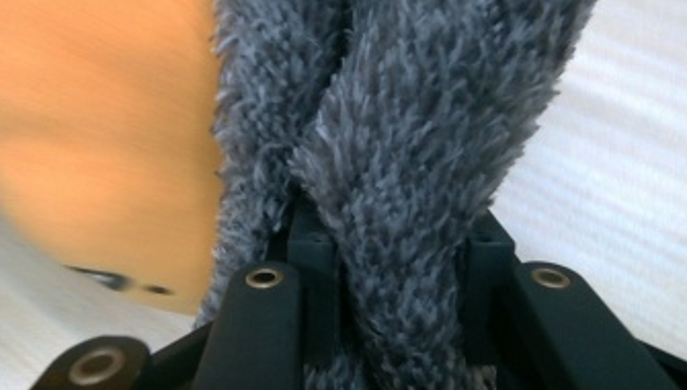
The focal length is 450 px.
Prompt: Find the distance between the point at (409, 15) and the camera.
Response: roughly 66 millimetres

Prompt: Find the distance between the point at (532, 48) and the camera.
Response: roughly 67 millimetres

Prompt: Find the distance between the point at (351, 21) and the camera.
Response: roughly 75 millimetres

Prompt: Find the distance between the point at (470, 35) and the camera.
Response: roughly 65 millimetres

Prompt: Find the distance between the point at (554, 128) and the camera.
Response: roughly 174 millimetres

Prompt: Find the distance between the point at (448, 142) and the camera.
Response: roughly 71 millimetres

